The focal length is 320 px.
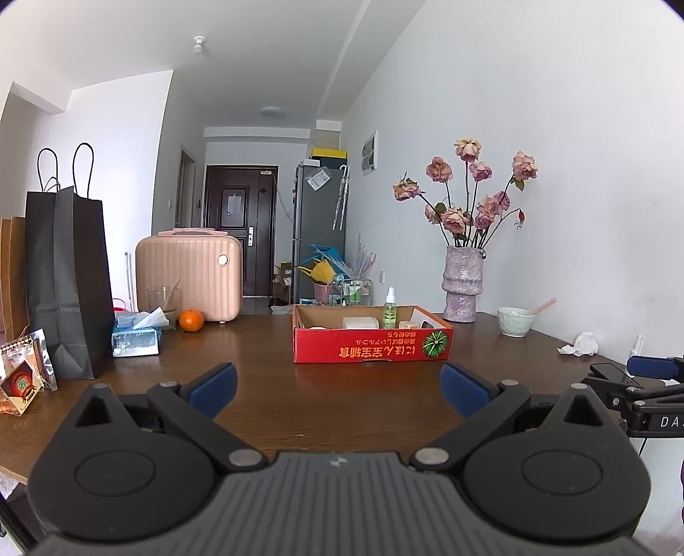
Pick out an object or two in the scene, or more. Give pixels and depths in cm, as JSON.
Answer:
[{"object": "brown table", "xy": [265, 385], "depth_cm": 50.0}, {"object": "green spray bottle", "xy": [389, 312], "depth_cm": 77.9}, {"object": "tissue pack", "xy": [137, 336], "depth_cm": 54.0}, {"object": "bowl", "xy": [515, 320], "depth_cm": 78.8}, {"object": "flower vase", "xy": [462, 282], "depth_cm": 94.6}, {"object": "red cardboard box", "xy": [372, 346], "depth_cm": 61.3}]

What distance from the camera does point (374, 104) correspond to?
2.50 m

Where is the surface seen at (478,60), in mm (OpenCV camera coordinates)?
(602, -979, 1041)

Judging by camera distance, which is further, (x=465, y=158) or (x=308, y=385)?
(x=465, y=158)

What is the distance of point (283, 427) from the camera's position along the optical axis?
381 millimetres

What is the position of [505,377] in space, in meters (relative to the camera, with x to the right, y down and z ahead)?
(0.318, 0.177, 0.537)

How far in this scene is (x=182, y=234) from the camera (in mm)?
802

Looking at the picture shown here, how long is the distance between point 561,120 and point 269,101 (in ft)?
11.93

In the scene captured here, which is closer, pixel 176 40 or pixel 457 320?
pixel 457 320

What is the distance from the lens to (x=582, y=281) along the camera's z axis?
69.7cm

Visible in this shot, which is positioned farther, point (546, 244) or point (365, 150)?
point (365, 150)

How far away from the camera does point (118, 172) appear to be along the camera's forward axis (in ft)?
7.92

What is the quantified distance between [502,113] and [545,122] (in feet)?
0.80

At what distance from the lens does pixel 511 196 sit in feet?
3.23

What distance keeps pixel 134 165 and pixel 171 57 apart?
3.665ft

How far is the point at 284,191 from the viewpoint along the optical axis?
4.96 metres

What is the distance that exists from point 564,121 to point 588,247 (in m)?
0.39

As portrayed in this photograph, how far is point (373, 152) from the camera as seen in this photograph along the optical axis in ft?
8.25
